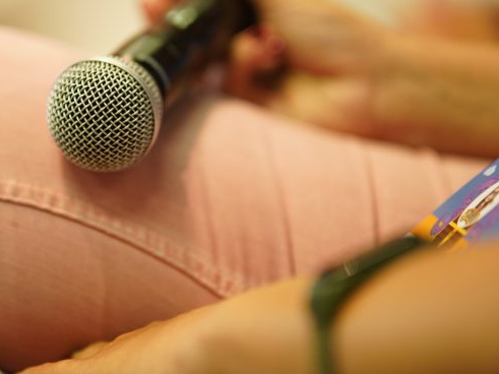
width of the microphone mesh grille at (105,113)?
Somewhere near 0.049m.
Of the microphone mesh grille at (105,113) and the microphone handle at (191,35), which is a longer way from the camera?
It's the microphone handle.
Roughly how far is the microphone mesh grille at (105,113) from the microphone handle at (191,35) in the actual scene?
Best guess: 0.119m.
